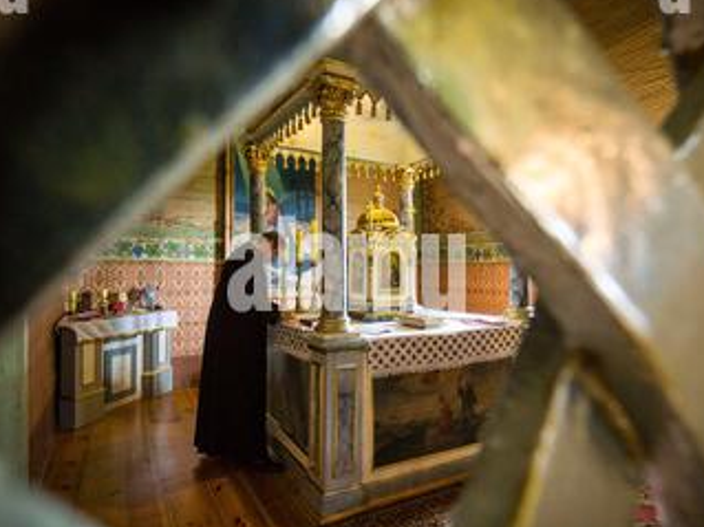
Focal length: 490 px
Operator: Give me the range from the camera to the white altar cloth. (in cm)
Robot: 310.5
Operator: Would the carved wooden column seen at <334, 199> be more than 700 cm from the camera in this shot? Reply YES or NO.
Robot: NO
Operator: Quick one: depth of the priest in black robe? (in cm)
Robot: 339.4
